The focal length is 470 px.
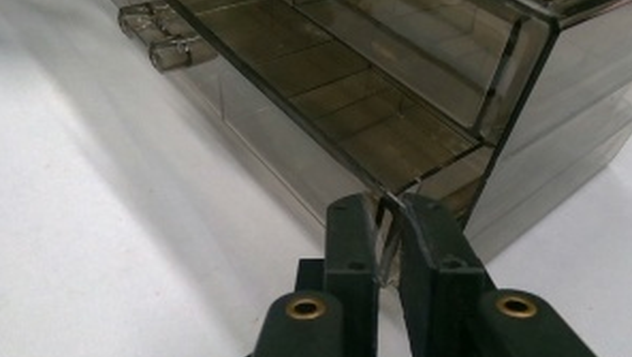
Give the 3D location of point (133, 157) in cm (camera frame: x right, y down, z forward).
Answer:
(-7.5, -0.9, 19.7)

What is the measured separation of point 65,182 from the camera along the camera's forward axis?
0.185 m

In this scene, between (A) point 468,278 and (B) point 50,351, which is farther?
(B) point 50,351

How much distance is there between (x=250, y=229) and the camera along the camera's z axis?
0.571 feet

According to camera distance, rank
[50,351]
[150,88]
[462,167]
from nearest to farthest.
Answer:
[462,167]
[50,351]
[150,88]

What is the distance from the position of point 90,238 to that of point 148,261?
0.024 m

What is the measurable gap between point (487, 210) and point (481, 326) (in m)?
0.048

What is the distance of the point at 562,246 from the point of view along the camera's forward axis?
17.6cm

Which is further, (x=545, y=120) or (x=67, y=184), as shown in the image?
(x=67, y=184)

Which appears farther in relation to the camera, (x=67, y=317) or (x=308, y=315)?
(x=67, y=317)

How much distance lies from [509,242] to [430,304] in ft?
0.374

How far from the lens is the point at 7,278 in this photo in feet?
0.509

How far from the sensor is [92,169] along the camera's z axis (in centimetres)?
19.0

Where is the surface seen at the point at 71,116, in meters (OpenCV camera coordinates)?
(-0.107, -0.027, 0.212)

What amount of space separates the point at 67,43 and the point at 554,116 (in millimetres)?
241

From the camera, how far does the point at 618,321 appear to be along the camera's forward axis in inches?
6.06

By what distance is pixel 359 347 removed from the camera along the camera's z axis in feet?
0.238

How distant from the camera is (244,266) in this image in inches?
6.42

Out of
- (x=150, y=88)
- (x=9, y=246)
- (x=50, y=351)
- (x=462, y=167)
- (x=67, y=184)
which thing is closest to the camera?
(x=462, y=167)

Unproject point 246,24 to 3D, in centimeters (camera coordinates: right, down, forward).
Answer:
(-3.5, -8.0, 24.7)

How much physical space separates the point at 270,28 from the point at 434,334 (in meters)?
0.206

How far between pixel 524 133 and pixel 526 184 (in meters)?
0.034

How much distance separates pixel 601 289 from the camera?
0.163m
